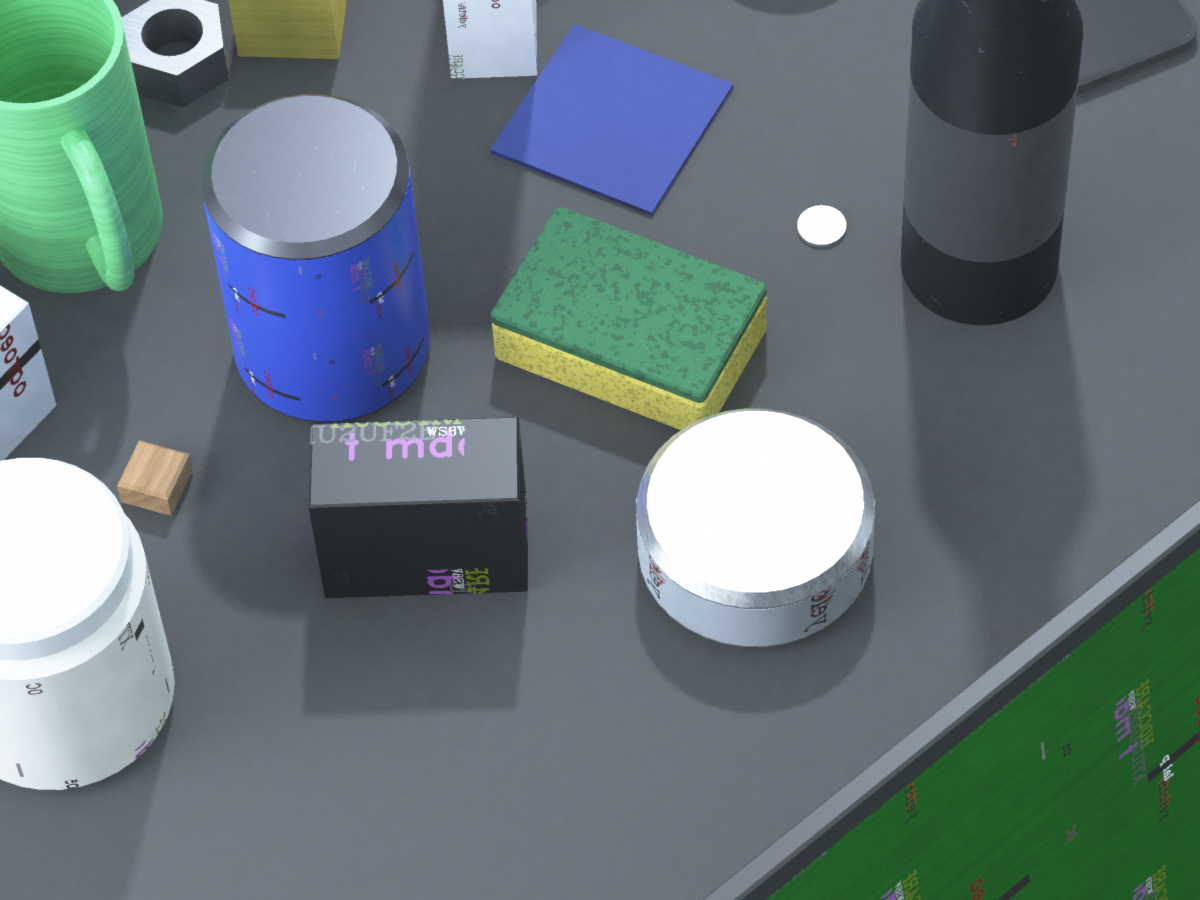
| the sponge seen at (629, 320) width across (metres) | 0.06 |
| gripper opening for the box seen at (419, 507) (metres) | 0.08 |
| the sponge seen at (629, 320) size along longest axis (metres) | 0.09 |
